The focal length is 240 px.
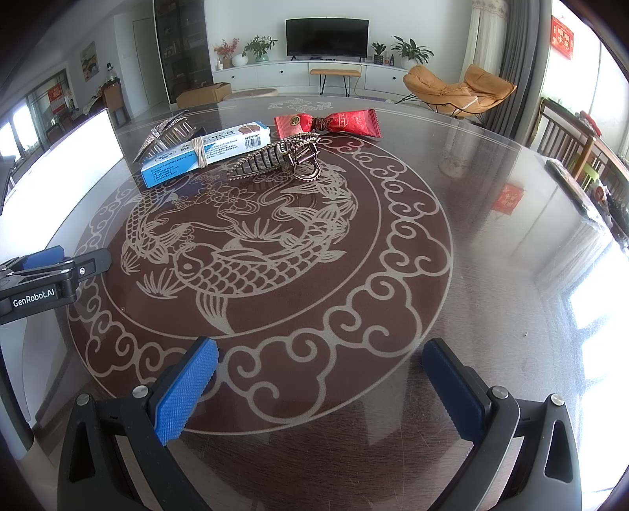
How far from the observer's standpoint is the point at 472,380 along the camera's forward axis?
0.070 m

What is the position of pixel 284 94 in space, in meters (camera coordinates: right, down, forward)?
(-0.381, -1.963, 2.172)

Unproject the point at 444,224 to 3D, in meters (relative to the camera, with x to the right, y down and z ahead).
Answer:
(0.098, -0.035, 0.170)

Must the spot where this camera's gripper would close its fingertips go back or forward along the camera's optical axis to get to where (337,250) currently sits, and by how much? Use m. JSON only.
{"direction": "forward", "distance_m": 0.024}

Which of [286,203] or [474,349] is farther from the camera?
[286,203]

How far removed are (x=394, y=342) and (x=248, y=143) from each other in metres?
0.230

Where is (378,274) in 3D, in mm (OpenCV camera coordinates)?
(36, 3, 142)

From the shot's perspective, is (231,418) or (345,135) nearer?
(231,418)

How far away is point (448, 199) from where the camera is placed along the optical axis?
0.190 m

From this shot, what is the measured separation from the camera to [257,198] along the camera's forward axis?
0.604ft

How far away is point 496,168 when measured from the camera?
0.242 m

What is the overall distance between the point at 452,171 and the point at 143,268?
1.003ft

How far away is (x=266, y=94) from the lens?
1.979 meters

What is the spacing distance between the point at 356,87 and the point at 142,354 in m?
2.798

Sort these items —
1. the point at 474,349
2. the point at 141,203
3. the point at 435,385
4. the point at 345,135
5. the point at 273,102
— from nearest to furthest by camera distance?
the point at 435,385 → the point at 474,349 → the point at 141,203 → the point at 345,135 → the point at 273,102

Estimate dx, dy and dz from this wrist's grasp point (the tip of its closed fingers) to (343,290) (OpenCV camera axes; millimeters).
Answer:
(13, -25, 6)

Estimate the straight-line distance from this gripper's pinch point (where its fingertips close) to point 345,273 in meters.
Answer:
0.039

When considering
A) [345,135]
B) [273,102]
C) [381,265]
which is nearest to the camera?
[381,265]

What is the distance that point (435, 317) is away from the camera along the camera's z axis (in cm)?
12.4

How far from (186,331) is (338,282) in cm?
9.2

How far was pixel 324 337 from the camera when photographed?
0.119 metres

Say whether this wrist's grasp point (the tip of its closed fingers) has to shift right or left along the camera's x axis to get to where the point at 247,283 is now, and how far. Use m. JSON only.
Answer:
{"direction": "left", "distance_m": 0.043}

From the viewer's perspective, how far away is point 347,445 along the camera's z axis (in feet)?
0.286

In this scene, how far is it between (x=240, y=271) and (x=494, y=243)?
0.194 meters

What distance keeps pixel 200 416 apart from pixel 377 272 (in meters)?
0.127

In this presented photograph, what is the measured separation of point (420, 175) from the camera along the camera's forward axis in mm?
211

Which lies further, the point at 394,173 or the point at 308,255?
the point at 394,173
